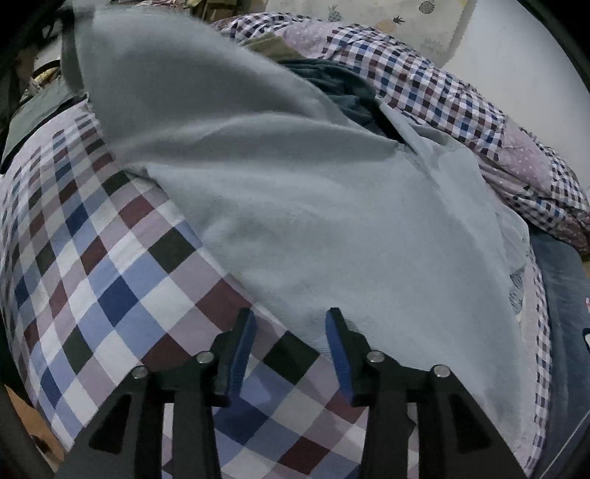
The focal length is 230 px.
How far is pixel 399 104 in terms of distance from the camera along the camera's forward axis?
53.4 cm

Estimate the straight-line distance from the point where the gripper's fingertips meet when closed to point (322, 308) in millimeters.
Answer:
20

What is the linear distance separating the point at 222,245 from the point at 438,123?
0.729m

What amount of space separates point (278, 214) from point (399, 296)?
0.106 m

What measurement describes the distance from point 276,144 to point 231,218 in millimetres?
79

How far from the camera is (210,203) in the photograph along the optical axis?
0.148 metres

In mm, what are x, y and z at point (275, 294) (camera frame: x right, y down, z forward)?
(-10, 24, 138)

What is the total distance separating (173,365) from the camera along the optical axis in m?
0.106

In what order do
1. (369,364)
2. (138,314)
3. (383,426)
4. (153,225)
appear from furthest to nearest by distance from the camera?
(153,225) → (138,314) → (369,364) → (383,426)

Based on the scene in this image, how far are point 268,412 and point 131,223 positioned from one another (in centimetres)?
16.3

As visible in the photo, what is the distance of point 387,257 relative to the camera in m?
0.165

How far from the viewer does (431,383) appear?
0.200 ft

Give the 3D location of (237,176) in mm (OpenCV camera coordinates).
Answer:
(-41, -60, 163)

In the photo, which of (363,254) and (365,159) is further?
(365,159)

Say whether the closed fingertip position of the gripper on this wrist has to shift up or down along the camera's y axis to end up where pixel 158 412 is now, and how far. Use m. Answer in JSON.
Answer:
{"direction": "down", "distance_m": 0.021}

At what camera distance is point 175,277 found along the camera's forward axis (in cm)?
13.1

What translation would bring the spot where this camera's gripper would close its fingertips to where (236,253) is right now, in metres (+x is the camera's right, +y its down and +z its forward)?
(-0.036, -0.038, 0.015)

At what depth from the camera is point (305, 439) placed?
4.14 inches

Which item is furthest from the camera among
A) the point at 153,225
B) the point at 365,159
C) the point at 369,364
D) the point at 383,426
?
the point at 365,159

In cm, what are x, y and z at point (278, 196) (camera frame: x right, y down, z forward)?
(-0.9, -4.2, 16.0)

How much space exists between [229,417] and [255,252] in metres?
0.105

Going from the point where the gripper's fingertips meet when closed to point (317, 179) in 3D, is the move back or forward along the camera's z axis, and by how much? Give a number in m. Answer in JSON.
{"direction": "forward", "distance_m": 0.054}

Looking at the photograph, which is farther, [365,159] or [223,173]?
[365,159]

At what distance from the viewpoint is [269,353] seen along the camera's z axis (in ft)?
0.424

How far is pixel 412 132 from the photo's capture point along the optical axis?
284 millimetres

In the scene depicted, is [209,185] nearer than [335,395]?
No

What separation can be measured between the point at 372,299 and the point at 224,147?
0.537 feet
